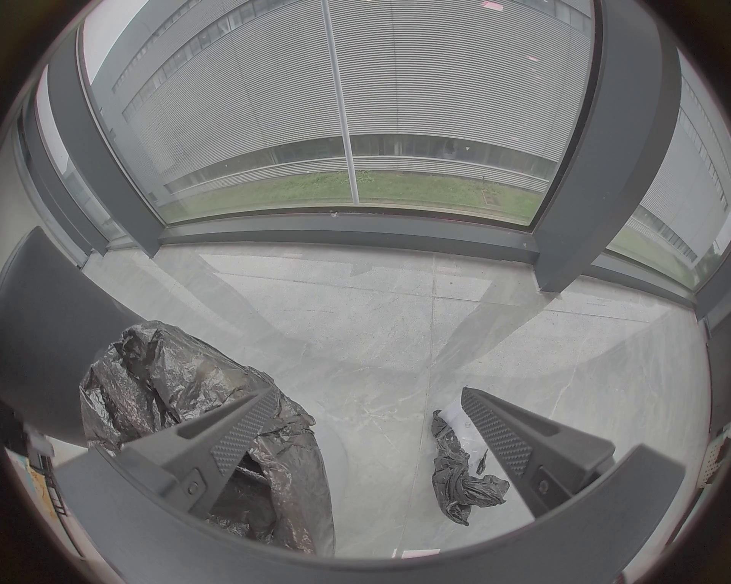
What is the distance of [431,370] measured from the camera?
31.4cm

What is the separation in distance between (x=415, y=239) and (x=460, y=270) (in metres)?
0.117

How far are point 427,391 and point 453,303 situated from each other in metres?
0.170

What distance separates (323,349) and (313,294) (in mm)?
120

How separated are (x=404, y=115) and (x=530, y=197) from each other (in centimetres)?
31.1

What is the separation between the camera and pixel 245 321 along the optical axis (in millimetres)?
395

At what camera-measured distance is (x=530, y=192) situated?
312 millimetres

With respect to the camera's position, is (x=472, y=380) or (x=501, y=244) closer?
(x=472, y=380)

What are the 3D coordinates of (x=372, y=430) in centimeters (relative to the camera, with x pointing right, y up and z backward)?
(1.5, -21.7, -27.9)

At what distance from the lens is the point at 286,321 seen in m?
0.385

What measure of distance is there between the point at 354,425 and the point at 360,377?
80 millimetres

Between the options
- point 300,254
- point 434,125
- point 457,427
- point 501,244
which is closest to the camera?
point 457,427

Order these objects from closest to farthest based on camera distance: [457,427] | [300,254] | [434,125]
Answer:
1. [457,427]
2. [434,125]
3. [300,254]

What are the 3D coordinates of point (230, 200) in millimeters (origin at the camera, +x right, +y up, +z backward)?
(-415, 290, -511)

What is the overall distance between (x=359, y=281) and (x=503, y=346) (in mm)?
308

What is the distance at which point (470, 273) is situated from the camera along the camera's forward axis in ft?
1.275

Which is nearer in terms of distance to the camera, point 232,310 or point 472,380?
point 472,380

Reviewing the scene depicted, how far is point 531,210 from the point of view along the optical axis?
34.1 centimetres

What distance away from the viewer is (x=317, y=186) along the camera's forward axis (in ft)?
1.435

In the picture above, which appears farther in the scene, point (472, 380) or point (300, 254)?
point (300, 254)

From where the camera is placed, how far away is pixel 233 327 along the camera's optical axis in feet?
1.278

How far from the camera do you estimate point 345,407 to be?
30.1cm

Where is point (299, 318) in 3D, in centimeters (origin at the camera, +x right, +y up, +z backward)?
(-12.8, -4.8, -38.5)
